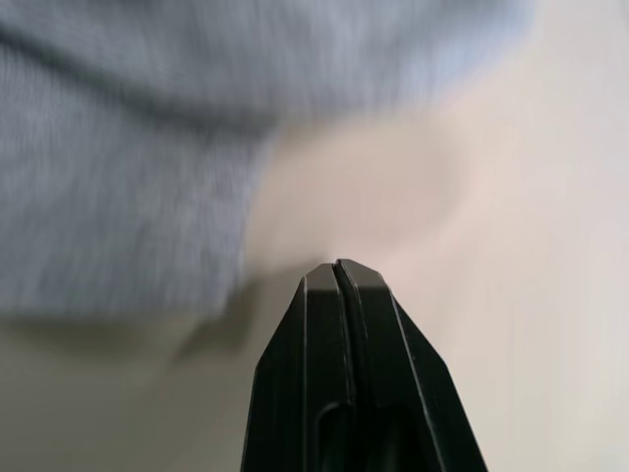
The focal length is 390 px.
Check which of point (415, 256) and point (170, 189) is farther from the camera.
Answer:
point (415, 256)
So which is further, point (151, 219) or point (467, 224)?
Answer:
point (467, 224)
Estimate depth: point (442, 231). Use inches.
Answer:
4.6
So how far away from us is point (387, 370) in this picture, in inches?
Answer:
2.4
distance camera point (113, 265)
Use inches.
Answer:
3.1
